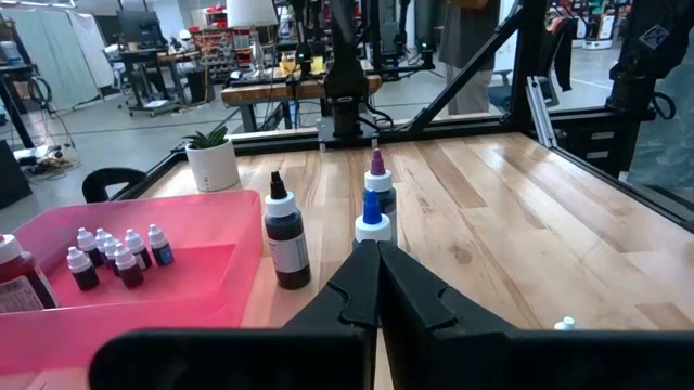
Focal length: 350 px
In the camera's frame, what displacement brings the small bottle at <283, 220> to where the pink tray at <63, 334> is? Give left/right, up/down and forward/back. (in centimeters) Count left and up and forward as positive. Format: JSON
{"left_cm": 16.1, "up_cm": -8.5, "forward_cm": -6.0}

Tell me: is the tiny bottle at <163, 252> closer to or farther from the camera than the pink tray at <63, 334>? Format: JSON
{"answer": "farther"}

Answer left or right: which side of the tiny bottle at <163, 252> is the hand on in the photo? Format: JSON
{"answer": "right"}

Toward the pink tray at <63, 334>, does the tiny bottle at <163, 252> need to move up or down in the image? Format: JSON
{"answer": "down"}

